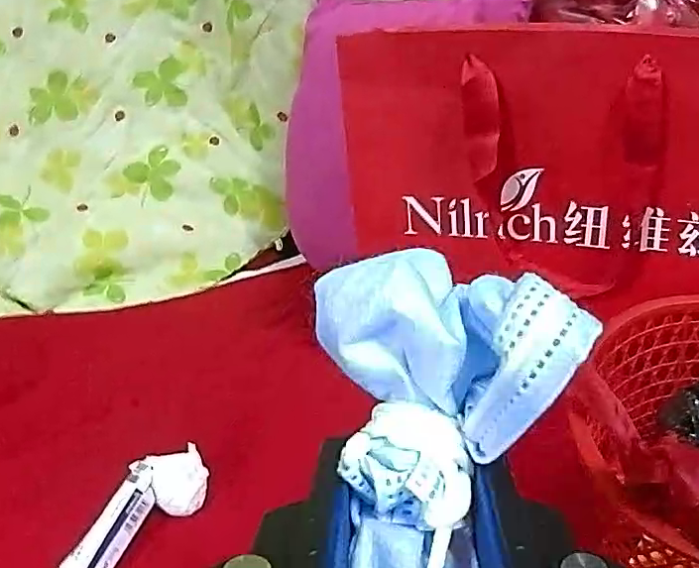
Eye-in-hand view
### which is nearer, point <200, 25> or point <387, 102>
point <387, 102>

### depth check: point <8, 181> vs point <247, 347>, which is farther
point <8, 181>

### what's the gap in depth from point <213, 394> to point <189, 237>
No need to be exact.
13 in

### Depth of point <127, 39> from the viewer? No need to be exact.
38 in

